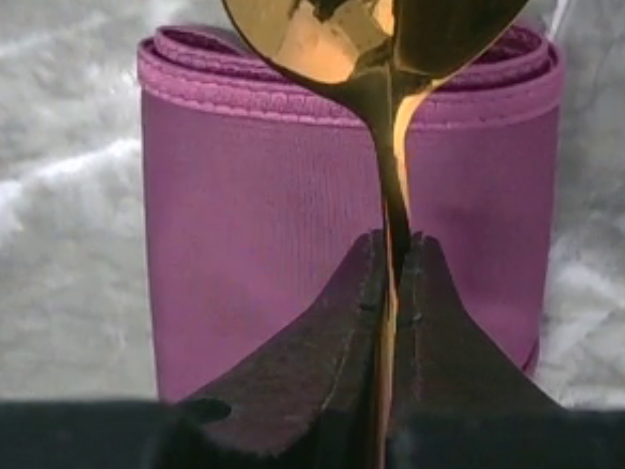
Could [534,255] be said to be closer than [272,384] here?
No

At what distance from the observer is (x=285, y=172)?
162mm

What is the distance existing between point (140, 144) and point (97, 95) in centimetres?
1.4

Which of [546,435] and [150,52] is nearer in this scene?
[546,435]

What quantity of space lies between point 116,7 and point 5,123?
0.040m

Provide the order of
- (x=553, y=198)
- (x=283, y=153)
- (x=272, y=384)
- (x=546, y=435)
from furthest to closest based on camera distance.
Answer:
(x=553, y=198) → (x=283, y=153) → (x=272, y=384) → (x=546, y=435)

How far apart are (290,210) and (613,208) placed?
0.074 m

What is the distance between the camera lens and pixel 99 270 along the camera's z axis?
0.216 metres

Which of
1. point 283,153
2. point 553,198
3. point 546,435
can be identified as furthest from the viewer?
point 553,198

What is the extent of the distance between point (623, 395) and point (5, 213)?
0.516 ft

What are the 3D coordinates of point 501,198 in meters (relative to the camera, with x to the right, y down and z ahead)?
(0.038, -0.007, 0.167)

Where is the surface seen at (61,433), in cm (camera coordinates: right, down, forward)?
(-1.0, 0.8, 3.6)

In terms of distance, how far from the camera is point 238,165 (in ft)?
0.540

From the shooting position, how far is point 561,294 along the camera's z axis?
19.6 cm

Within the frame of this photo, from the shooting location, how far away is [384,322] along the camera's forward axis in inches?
4.24

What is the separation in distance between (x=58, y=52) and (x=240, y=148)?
0.058m

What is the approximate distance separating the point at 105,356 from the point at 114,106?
6.8 cm

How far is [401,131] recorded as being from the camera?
12.1cm

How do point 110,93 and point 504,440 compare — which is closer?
point 504,440

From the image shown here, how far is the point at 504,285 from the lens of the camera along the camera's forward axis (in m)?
0.181

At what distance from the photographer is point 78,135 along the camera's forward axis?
0.661ft

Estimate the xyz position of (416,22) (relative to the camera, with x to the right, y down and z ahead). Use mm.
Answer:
(13, -27, 106)

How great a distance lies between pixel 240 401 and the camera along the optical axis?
8.2 centimetres
